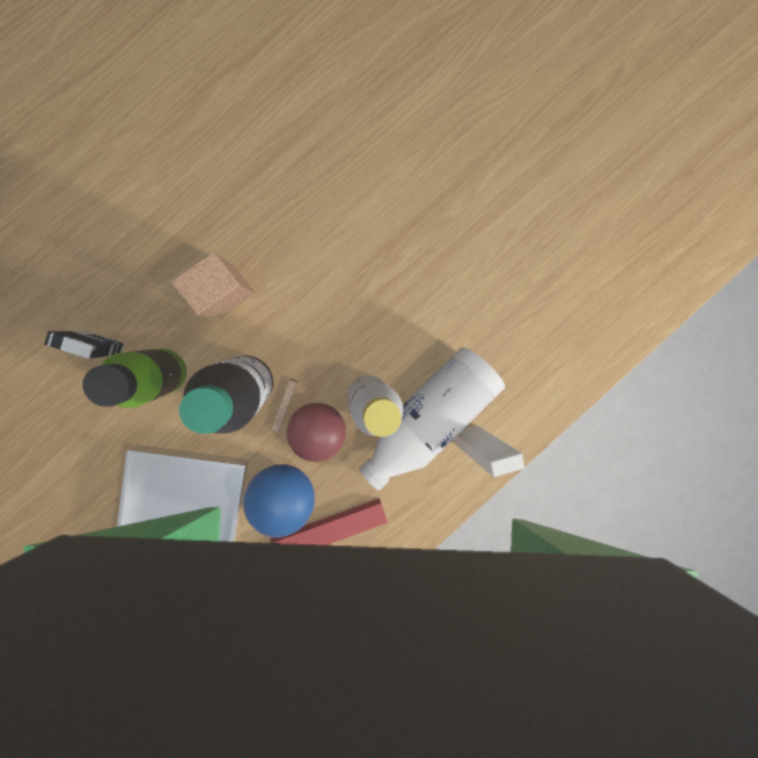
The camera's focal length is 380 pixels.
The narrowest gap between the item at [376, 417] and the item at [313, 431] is 0.9 centimeters.
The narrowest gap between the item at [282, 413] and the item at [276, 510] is 3.1 centimeters.
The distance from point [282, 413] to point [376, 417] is 11.6 centimeters.
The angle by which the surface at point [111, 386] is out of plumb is 90 degrees.
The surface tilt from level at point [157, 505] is 0 degrees.
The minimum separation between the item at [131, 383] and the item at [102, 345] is 1.6 centimeters.
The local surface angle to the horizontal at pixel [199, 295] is 0 degrees.
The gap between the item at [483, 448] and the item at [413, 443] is 1.0 centimeters.
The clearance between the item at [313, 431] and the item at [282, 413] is 0.8 centimeters.
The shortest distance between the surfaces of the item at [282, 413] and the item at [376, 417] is 5.2 centimeters.
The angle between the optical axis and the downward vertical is 11 degrees.
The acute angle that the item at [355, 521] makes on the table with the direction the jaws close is 20 degrees.
